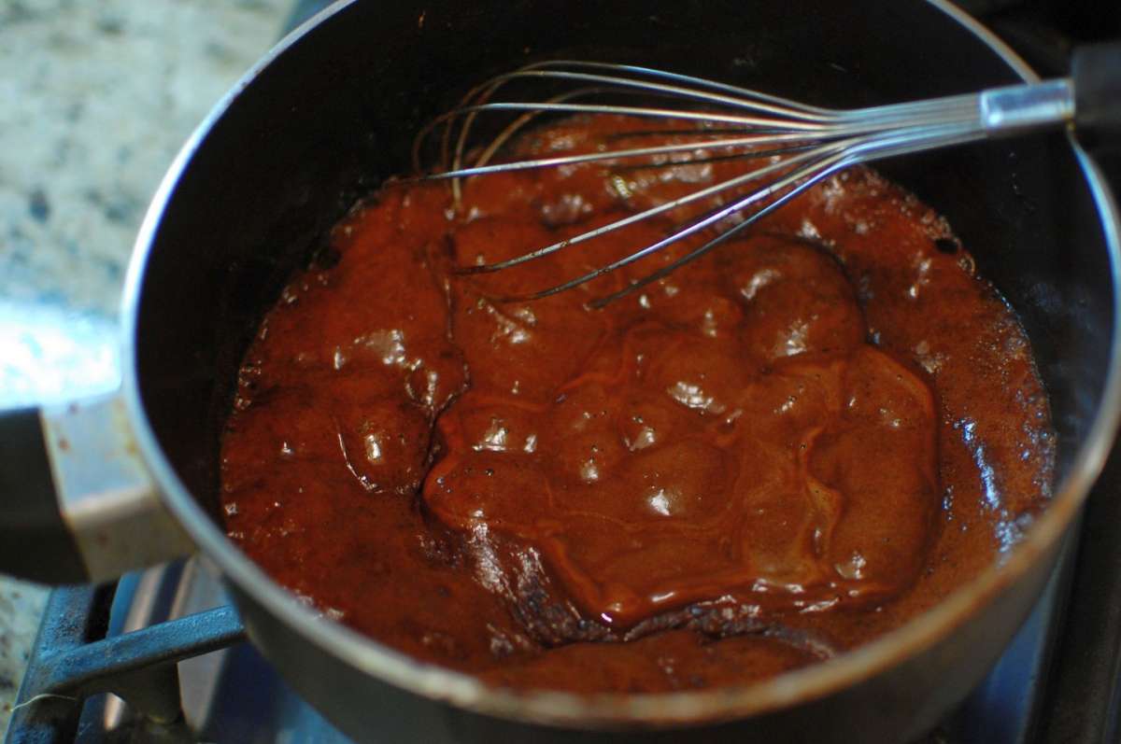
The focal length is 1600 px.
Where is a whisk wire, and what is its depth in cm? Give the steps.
Position in the image: (749, 138)
Endpoints: (418, 166), (1069, 116)
Apparent size = √((1069 - 418)² + (166 - 116)²) = 653 px
Actual size ≈ 12.5 cm
Depth = focal length × actual size / apparent size = 1600 × 12.5 / 653 = 30.6 cm
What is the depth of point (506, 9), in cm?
33.4
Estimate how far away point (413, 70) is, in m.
0.335
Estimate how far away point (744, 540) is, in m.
0.290
